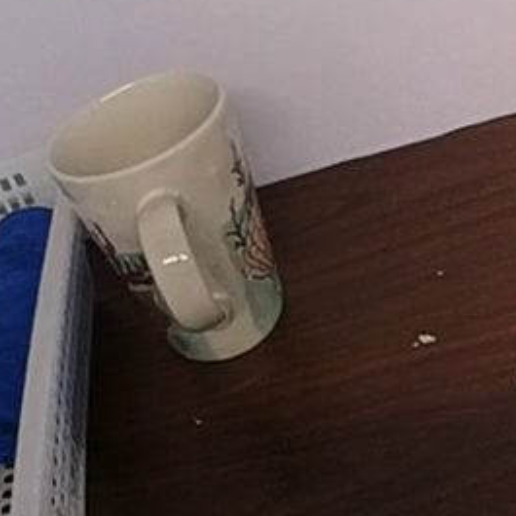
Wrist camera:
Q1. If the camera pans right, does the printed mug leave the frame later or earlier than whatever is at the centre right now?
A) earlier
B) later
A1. A

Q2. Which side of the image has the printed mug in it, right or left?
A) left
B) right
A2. A

